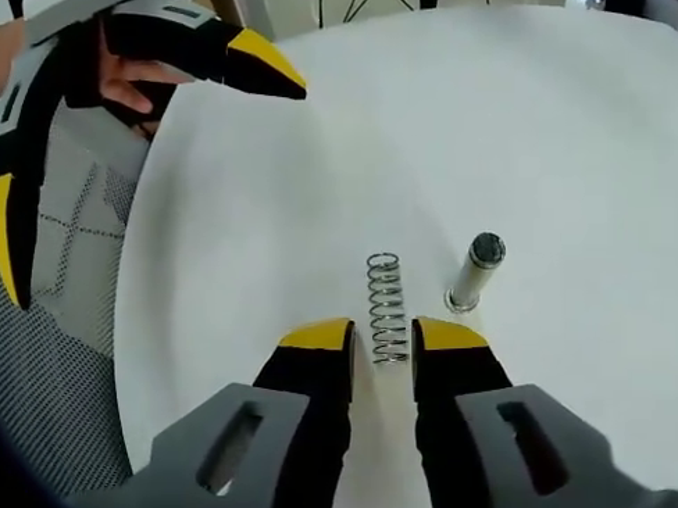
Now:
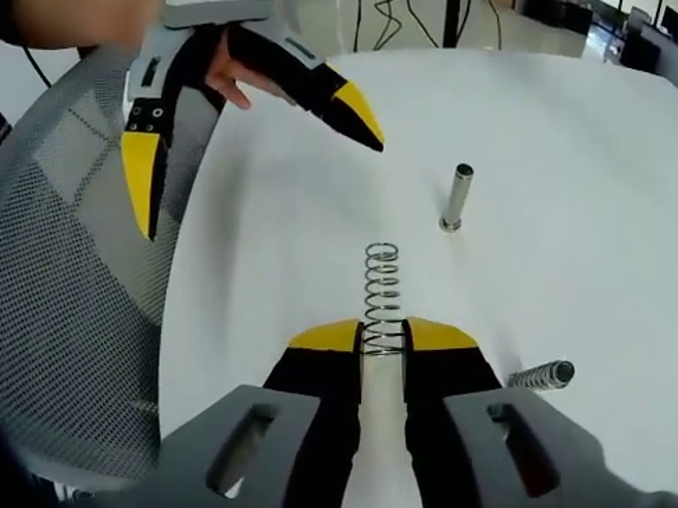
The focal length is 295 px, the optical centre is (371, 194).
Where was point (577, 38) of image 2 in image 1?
out of view
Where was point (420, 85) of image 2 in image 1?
[396, 60]
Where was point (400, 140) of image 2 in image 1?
[374, 152]
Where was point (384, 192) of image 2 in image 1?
[353, 250]
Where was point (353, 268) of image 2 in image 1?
hidden
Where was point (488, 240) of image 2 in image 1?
[522, 315]
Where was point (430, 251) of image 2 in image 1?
hidden
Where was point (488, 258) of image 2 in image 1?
[523, 346]
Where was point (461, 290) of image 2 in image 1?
hidden
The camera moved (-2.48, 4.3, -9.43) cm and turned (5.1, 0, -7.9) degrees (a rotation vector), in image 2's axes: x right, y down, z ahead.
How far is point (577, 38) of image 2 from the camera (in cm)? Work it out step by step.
Same point in image 1: out of view, so can't triangulate
Depth by eye ≈ 333.1 cm
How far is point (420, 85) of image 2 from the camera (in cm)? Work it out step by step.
Same point in image 1: (396, 60)
Lens distortion: too large to triangulate
Depth by eye ≈ 36.8 cm
